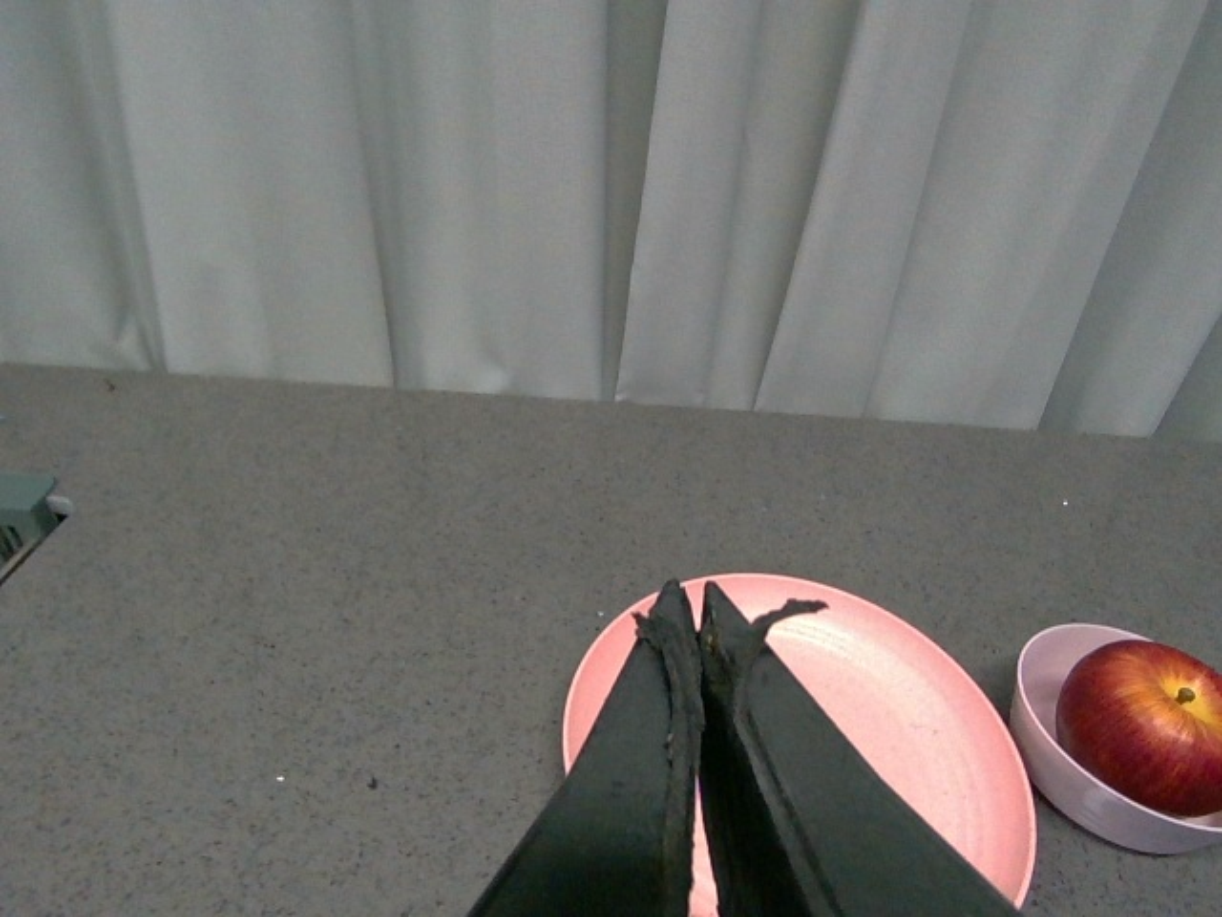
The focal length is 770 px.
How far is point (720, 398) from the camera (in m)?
0.69
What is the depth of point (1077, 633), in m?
0.43
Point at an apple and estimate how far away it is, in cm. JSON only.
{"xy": [1138, 705], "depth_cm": 35.9}
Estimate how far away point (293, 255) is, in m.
0.62
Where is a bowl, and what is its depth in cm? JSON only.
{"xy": [1051, 654], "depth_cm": 43.3}
